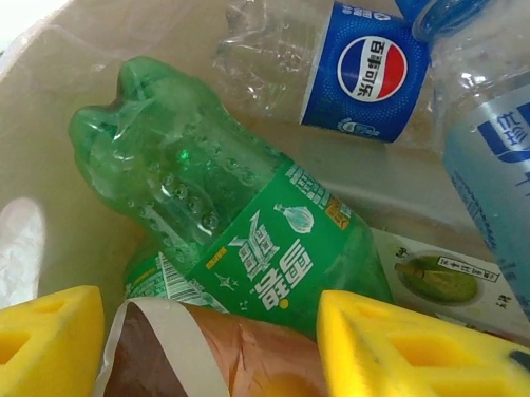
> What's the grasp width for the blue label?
A grasp on the blue label requires a jaw opening of about 0.042m.
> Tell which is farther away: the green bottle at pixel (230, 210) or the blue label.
For the green bottle at pixel (230, 210) versus the blue label, the deeper object is the blue label.
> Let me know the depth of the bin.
Along the camera's viewing axis, the bin is 0.156m out.
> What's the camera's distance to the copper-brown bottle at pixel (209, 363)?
The z-distance from the camera to the copper-brown bottle at pixel (209, 363) is 0.089m.
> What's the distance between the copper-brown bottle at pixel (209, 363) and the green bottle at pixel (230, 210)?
The Euclidean distance from the copper-brown bottle at pixel (209, 363) to the green bottle at pixel (230, 210) measures 0.053m.
